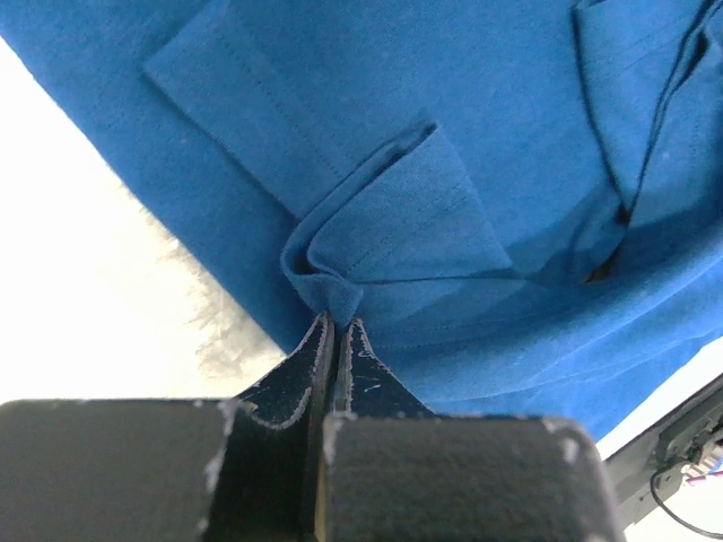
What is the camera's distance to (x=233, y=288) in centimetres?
14.1

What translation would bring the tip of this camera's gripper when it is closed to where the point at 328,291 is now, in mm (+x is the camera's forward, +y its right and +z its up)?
(-3, -5, 12)

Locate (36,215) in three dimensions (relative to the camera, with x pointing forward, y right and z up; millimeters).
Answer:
(114, -84, 15)

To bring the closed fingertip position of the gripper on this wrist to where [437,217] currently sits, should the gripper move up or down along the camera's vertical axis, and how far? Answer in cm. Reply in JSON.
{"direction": "up", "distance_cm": 3.8}

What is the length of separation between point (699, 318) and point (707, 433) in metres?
0.245

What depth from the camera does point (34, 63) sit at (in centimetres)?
9.9

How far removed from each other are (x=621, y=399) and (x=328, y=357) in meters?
0.234

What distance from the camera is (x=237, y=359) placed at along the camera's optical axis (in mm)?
157

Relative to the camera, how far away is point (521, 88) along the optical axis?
0.512ft

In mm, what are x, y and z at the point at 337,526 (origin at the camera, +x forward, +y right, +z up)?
(29, -1, -16)

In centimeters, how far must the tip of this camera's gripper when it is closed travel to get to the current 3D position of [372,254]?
2.6

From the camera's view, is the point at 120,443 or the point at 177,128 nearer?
the point at 120,443

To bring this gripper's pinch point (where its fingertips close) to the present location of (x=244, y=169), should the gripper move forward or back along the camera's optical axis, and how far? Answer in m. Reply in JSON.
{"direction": "back", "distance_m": 0.022}

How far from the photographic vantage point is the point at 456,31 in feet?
0.448

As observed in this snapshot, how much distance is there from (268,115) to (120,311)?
0.073 m

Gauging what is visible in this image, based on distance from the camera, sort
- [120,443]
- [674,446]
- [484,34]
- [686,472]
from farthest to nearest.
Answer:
[686,472] > [674,446] > [484,34] > [120,443]

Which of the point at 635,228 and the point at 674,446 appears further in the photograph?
the point at 674,446

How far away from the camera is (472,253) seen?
6.58 inches

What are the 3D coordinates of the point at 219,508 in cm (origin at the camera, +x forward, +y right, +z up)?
(3.6, -1.1, -1.9)

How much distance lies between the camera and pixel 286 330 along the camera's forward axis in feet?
0.512

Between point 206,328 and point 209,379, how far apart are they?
2.1 centimetres

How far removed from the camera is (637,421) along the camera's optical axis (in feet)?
1.089

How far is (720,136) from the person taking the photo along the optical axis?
0.595 ft

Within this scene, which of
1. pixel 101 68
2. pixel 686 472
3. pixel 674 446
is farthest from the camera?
pixel 686 472

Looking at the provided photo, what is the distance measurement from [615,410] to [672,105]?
0.177 m

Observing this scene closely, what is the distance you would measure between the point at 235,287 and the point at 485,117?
0.103 m

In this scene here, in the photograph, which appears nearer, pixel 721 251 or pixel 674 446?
pixel 721 251
